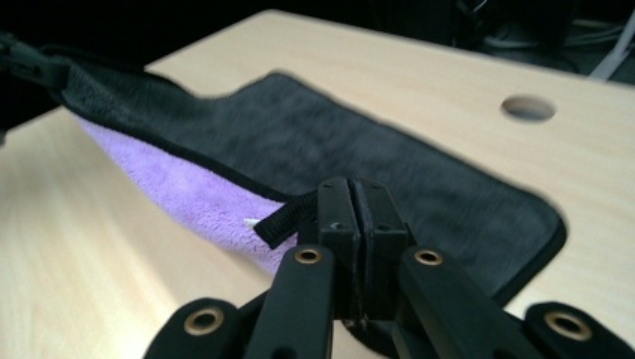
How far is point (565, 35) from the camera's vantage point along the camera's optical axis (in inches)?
55.15

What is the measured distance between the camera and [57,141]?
0.440 metres

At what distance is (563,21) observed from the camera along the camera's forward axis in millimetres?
1356

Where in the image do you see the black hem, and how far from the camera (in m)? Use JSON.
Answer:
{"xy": [289, 220], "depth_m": 0.142}

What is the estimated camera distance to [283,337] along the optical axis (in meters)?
0.051

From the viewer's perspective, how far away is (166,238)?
28.9 cm

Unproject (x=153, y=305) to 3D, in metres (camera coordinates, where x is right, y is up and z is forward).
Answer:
(-0.124, -0.096, 0.245)

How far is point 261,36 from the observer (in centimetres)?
58.7

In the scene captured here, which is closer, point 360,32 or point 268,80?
point 268,80

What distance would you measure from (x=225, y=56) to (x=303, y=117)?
26.0cm

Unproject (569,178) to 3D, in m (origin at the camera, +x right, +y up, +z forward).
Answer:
(0.210, 0.000, 0.268)

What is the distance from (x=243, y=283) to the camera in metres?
0.247

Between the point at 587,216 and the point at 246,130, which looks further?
the point at 246,130

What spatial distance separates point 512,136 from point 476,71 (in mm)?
130

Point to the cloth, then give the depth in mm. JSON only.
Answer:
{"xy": [360, 141], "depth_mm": 339}

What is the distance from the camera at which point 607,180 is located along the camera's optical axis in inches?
10.29

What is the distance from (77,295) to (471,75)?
46.2cm

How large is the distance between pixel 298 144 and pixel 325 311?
297 millimetres

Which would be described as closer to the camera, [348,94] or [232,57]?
[348,94]
